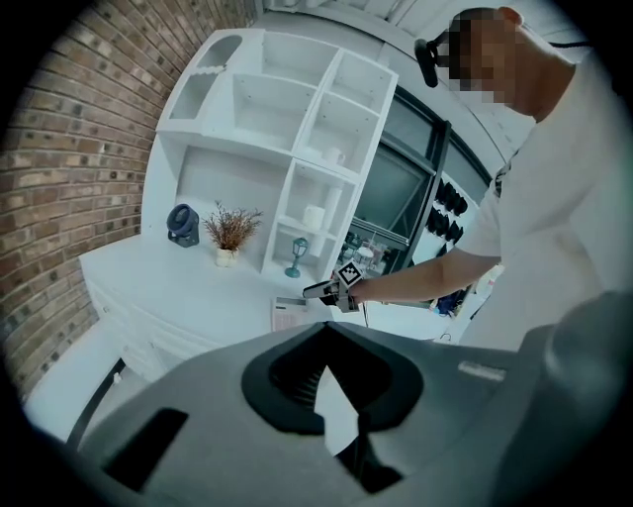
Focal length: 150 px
Would you say the surface at (383, 186) sits under 200 cm away from the camera? Reply YES or NO.
Answer: YES
Would you say the surface at (364, 118) sits under 26 cm away from the camera? Reply YES or NO.
Answer: NO
Would you say the surface at (210, 324) sits under 60 cm away from the camera? Reply YES or NO.
Answer: YES
Would you say the surface at (208, 279) sits under 37 cm away from the camera? Reply YES or NO.
Answer: NO
Would you say the surface at (260, 322) sits under 100 cm away from the camera? Reply YES or NO.
Answer: YES
Would you say the surface at (420, 126) sits under 50 cm away from the camera? Reply YES or NO.
Answer: NO
